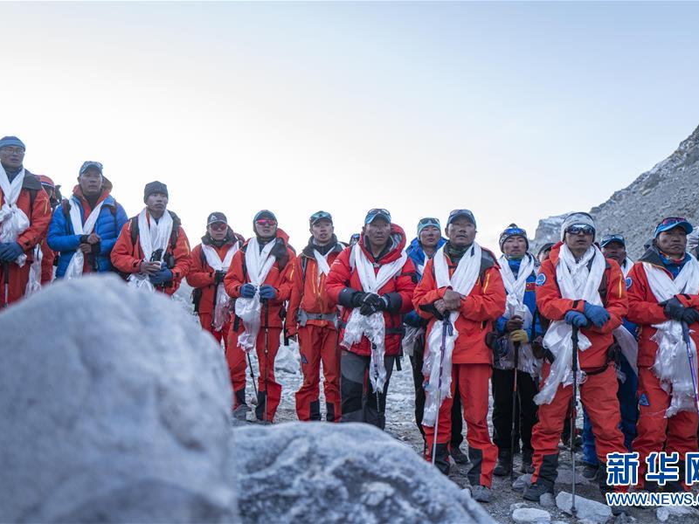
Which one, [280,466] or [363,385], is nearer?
[280,466]

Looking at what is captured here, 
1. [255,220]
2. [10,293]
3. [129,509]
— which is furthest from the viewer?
[255,220]

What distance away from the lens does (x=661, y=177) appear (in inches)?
1522

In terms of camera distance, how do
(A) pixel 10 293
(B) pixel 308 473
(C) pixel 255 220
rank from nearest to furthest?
(B) pixel 308 473 → (A) pixel 10 293 → (C) pixel 255 220

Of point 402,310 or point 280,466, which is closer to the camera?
point 280,466

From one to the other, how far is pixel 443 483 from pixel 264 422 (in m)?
6.04

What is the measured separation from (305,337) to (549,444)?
3.33 meters

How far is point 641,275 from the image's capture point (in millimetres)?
6588

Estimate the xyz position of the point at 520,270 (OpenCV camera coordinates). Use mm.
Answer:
(2438, 119, 7715)

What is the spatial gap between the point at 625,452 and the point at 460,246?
2.89m

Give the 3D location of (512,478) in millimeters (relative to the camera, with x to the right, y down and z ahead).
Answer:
(2026, 2689, 6719)

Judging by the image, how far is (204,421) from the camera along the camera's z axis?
1697mm

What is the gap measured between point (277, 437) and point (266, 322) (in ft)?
18.7

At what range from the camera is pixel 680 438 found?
6493 millimetres

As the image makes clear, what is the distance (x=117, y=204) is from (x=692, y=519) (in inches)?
315

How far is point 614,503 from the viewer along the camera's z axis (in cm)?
572

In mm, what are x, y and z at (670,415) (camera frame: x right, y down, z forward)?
(3680, 1758, 6193)

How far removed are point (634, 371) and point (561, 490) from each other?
1.94 m

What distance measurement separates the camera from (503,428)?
6.97 metres

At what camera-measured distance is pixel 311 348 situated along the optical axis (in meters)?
7.44

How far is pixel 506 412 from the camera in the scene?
7059mm

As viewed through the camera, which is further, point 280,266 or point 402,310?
point 280,266

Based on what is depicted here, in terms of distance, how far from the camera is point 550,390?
5.93 metres
